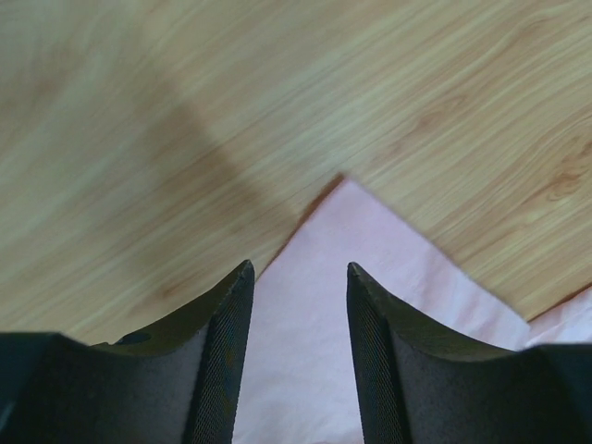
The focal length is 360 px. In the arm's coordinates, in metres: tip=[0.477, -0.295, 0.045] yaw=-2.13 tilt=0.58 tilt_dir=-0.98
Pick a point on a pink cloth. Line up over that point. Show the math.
Pink cloth: at (299, 397)
Going straight down, the gripper lands at: (285, 249)
Gap right in the picture ≈ 0.009 m
Gap up in the picture ≈ -0.098 m
Picture right, in the arm's axes = (cos(yaw), sin(yaw)) = (cos(-2.13), sin(-2.13)) = (-0.531, -0.848)
Picture up, in the arm's axes = (-sin(yaw), cos(yaw)) = (0.848, -0.531)
Move = gap right · picture right + gap up · picture up = 0.009 · (-0.531, -0.848) + (-0.098) · (0.848, -0.531) = (-0.088, 0.044) m
Target = tip + move = (0.477, -0.295) + (-0.088, 0.044) = (0.389, -0.251) m
Distance to move = √((-0.088)² + 0.044²) = 0.098 m
Lined up before the move (within 0.02 m)? 0.098 ≥ 0.02, so no
